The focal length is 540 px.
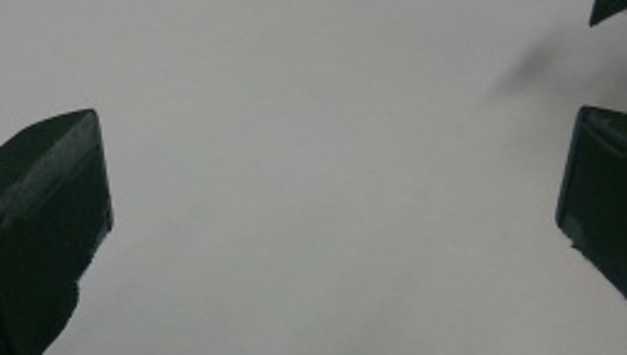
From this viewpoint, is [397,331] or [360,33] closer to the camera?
[397,331]

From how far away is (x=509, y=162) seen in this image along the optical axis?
288 mm

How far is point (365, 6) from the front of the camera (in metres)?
0.39

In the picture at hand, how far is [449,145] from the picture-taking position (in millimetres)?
289

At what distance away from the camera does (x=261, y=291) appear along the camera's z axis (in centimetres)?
20.6

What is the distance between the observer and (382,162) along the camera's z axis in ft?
0.89

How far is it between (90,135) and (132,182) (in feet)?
0.49

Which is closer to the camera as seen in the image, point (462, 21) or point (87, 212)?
point (87, 212)

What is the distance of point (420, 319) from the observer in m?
0.21

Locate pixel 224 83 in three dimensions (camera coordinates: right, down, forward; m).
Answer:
(-0.049, -0.052, 0.294)

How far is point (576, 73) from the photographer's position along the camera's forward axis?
370mm

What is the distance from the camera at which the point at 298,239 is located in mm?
227

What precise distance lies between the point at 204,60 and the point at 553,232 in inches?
8.04

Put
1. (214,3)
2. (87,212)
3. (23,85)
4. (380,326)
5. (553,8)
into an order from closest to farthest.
1. (87,212)
2. (380,326)
3. (23,85)
4. (214,3)
5. (553,8)

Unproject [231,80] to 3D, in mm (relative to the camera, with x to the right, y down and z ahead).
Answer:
(-46, -54, 298)

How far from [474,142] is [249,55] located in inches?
5.46

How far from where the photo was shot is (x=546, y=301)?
226 millimetres

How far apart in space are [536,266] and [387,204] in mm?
69

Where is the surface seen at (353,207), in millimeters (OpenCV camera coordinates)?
(18, 13, 245)

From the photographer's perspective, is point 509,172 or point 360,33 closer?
point 509,172

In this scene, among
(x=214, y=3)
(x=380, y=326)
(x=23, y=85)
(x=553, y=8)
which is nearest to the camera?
(x=380, y=326)

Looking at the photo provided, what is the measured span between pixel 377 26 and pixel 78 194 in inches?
12.54

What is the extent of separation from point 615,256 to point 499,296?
14.7cm
